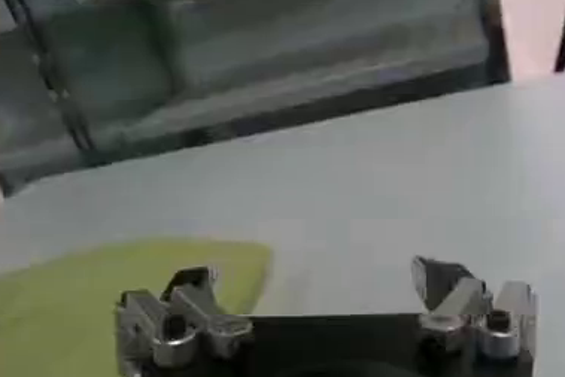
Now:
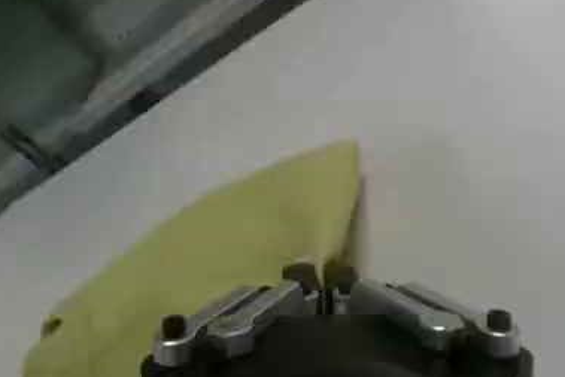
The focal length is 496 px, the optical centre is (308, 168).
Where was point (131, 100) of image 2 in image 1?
[187, 132]
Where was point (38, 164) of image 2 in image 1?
[82, 151]
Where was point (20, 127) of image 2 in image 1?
[83, 116]
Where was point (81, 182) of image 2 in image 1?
[109, 183]
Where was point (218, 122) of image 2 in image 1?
[244, 181]
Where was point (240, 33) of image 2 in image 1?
[304, 113]
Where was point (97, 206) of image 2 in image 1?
[112, 209]
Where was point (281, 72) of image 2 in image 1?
[314, 161]
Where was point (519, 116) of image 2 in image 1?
[482, 277]
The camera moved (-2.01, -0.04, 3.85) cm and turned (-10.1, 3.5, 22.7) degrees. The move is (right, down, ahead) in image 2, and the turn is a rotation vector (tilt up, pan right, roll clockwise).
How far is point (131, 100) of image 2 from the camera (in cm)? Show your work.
Match in image 1: (187, 132)
Lens distortion: small
Without the rotation = (187, 132) rotated by (10.1, -3.5, -22.7) degrees = (130, 101)
Disparity in x = 130 - 131 = -1 px, too small to triangulate
Depth by eye: about 146.8 cm
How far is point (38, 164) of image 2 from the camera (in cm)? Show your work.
Match in image 1: (82, 151)
Lens distortion: small
Without the rotation = (82, 151) rotated by (10.1, -3.5, -22.7) degrees = (38, 161)
Disparity in y = 161 - 164 = -3 px, too small to triangulate
Depth by eye: about 112.5 cm
